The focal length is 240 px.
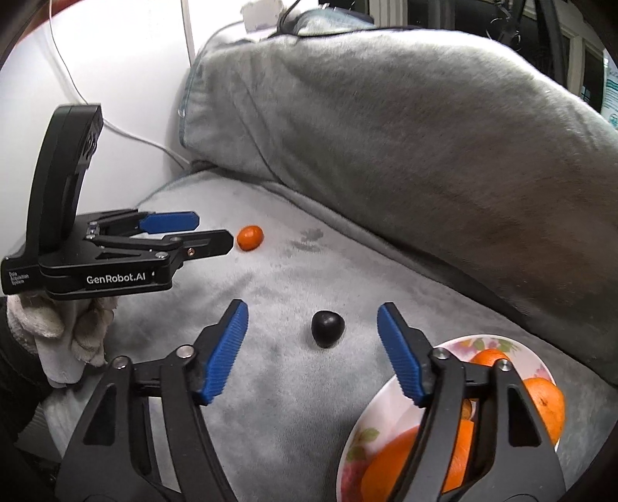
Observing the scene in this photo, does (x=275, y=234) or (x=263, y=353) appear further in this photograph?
(x=275, y=234)

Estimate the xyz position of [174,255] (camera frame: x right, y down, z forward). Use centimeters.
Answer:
(-7.9, 0.7, 12.1)

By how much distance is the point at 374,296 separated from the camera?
0.194 m

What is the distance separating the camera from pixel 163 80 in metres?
0.251

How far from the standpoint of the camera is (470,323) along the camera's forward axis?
0.164 meters

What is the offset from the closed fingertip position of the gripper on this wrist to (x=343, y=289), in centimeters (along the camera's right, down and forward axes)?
(2.7, 0.3, 7.2)

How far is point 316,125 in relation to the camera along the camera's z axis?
0.188 metres

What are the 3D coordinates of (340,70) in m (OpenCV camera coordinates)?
(0.022, -0.128, 0.140)

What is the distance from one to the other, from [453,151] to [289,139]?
0.528 ft

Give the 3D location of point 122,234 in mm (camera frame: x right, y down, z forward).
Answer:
(-156, -8, 153)

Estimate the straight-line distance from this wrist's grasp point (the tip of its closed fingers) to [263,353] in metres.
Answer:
0.071

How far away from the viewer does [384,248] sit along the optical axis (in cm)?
22.9

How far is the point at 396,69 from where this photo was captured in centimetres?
11.7

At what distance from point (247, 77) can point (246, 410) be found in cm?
32.1

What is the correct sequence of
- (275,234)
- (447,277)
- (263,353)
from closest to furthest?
(263,353), (447,277), (275,234)

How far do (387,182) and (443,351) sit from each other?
0.452 feet

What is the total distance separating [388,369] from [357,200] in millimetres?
150

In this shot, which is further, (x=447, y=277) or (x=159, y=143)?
(x=159, y=143)

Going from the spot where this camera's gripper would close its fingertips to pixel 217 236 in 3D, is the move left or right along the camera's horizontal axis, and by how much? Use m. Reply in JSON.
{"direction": "left", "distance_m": 0.067}

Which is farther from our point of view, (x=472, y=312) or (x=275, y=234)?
(x=275, y=234)

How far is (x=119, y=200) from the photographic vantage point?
11.45 inches

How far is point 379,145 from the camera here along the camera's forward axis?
0.161 meters

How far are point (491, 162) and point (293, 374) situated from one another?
0.196 m

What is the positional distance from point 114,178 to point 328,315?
37.1 cm

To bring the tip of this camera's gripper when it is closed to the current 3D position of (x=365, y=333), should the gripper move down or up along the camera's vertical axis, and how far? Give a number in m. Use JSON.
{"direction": "down", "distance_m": 0.033}

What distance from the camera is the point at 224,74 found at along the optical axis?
0.237 m

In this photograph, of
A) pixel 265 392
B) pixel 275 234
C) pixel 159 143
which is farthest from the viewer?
pixel 159 143
